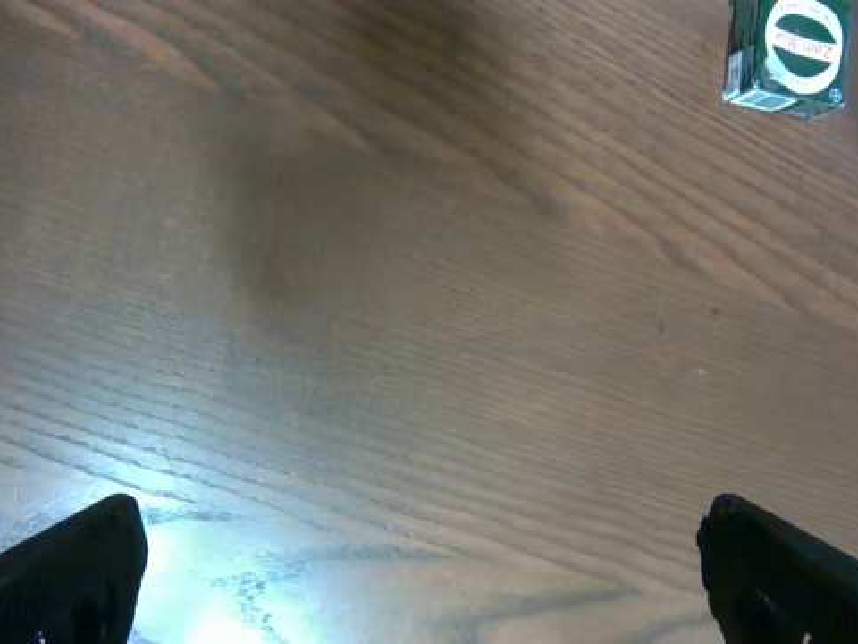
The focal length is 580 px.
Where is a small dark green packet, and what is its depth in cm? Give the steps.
Position in the image: (789, 38)
Edges: (728, 53), (844, 61)
Apparent size = sqrt((844 - 728)^2 + (61 - 53)^2) = 116 px
True size ≈ 6.4 cm
Depth = focal length * true size / apparent size = 580 * 6.4 / 116 = 32.0 cm
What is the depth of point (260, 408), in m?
0.263
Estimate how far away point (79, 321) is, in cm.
24.0
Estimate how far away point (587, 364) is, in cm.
31.2
